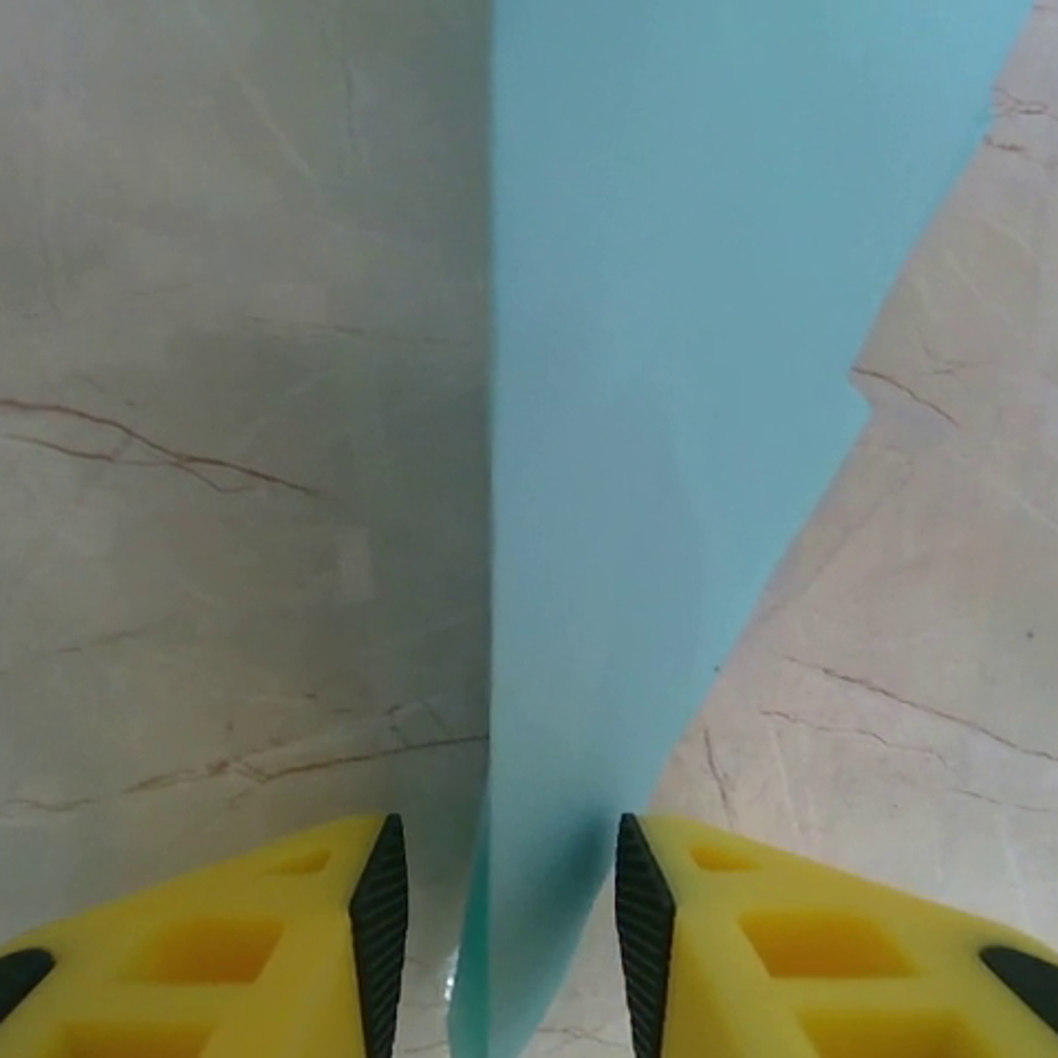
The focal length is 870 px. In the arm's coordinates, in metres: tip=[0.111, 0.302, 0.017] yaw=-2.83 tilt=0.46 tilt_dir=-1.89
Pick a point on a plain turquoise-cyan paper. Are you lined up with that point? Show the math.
Plain turquoise-cyan paper: at (721, 170)
Spot straight below the gripper: (488, 822)
Offset right in the picture ≈ 0.030 m
Offset up in the picture ≈ 0.077 m
Picture right, in the arm's axes = (cos(yaw), sin(yaw)) = (cos(-2.83), sin(-2.83)) = (-0.952, -0.307)
Picture up, in the arm's axes = (-sin(yaw), cos(yaw)) = (0.307, -0.952)
Move = offset right * picture right + offset up * picture up = 0.030 * (-0.952, -0.307) + 0.077 * (0.307, -0.952) = (-0.005, -0.083) m
Goal = tip + move = (0.111, 0.302) + (-0.005, -0.083) = (0.106, 0.219) m
Distance to move = sqrt((-0.005)^2 + (-0.083)^2) = 0.083 m
Lined up (within 0.02 m)? 0.083 >= 0.02, so no
